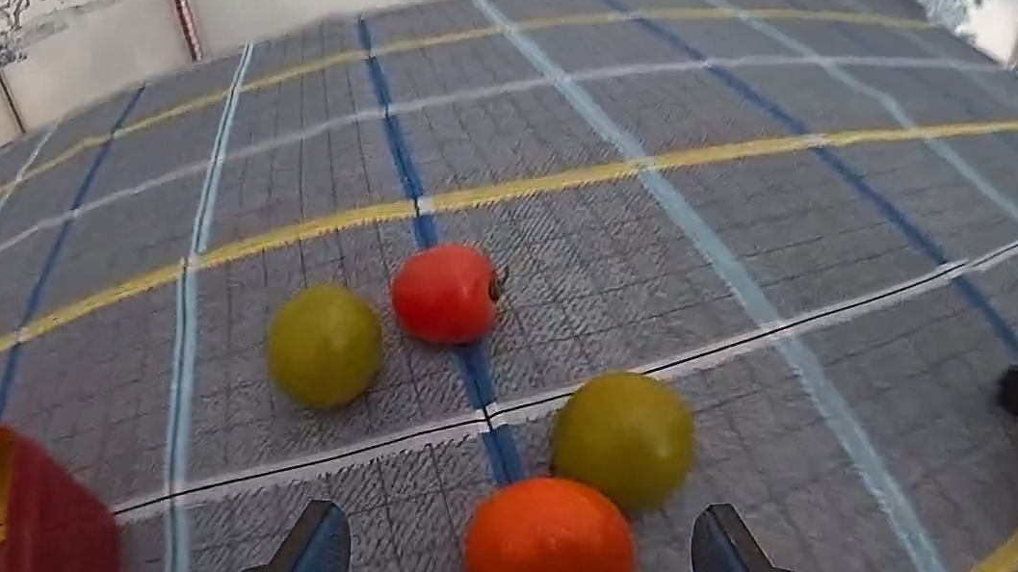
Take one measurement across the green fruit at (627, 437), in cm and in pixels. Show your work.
Real size ≈ 3.5 cm
Edge pixels: (565, 404), (689, 471)
Apparent size = √((689 - 565)² + (471 - 404)²) = 141 px
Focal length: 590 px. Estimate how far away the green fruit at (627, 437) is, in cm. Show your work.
Distance from the camera = focal length × real size / apparent size = 590 × 3.5 / 141 = 14.6 cm
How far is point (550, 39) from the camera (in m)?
0.376
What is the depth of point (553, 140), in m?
0.277
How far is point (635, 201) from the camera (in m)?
0.242
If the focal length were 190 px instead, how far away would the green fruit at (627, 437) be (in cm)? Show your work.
Distance from the camera = focal length × real size / apparent size = 190 × 3.5 / 141 = 4.7 cm
